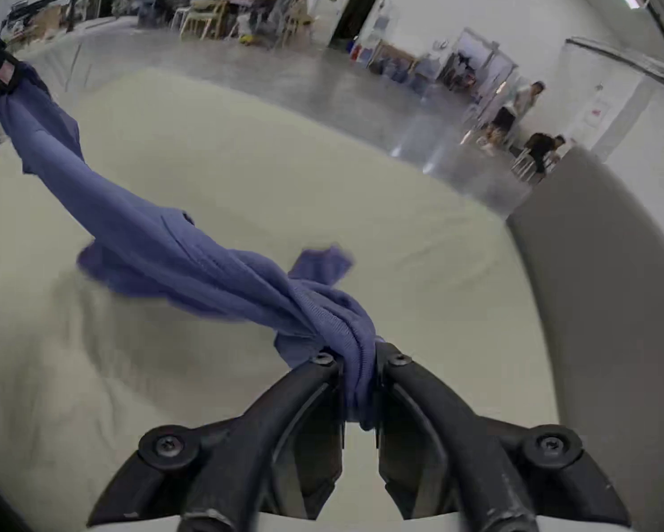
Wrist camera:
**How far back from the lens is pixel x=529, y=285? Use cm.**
Approx. 56.6 cm.

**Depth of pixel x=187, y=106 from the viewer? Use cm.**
Approx. 55.0 cm.

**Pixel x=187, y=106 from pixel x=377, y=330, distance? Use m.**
Approx. 0.747 m.

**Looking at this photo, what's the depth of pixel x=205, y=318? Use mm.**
Approx. 321 mm.

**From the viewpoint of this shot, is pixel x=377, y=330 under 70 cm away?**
Yes.

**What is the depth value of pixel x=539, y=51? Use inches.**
Approx. 115.5 in.

